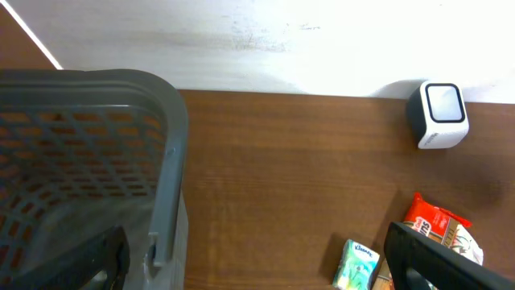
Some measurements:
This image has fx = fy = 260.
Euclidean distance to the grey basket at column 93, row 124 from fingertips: 25.9 cm
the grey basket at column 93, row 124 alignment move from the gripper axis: 17.6 cm to the left, 2.9 cm down
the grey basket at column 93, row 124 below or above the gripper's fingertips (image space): above
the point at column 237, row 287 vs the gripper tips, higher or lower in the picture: lower
